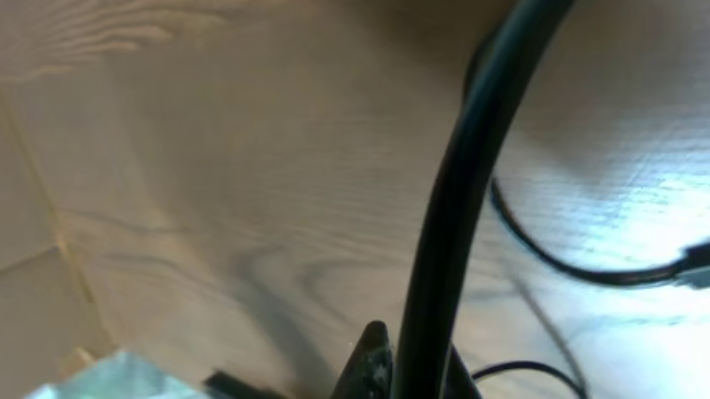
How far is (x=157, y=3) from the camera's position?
0.405 metres

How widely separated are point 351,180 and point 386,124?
5.6 cm

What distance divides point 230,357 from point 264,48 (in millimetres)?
384

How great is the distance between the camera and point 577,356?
0.273 m

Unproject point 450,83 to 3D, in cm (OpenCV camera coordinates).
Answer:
(5.0, -6.1, 25.8)

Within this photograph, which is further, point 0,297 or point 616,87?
point 0,297

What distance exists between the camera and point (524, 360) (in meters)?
0.300

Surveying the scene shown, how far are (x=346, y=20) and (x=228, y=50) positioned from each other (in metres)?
0.120

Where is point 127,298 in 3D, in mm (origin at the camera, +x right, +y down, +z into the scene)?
(-321, 140, 743)

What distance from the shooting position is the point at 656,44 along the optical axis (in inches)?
7.41

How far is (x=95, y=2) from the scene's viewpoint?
18.50 inches

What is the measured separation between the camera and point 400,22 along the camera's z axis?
263mm

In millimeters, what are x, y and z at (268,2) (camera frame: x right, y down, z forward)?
(-54, -126, 321)

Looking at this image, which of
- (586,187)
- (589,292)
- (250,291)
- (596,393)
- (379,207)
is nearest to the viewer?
(586,187)

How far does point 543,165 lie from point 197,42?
0.916ft

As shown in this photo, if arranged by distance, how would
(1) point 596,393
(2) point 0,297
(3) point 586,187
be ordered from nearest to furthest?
1. (3) point 586,187
2. (1) point 596,393
3. (2) point 0,297

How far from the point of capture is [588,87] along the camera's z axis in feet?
0.698

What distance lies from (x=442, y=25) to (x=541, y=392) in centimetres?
22.2

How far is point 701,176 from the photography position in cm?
19.6

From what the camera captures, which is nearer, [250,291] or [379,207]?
[379,207]

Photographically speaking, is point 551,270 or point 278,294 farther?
point 278,294

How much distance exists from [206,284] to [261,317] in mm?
86

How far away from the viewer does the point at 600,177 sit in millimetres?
225
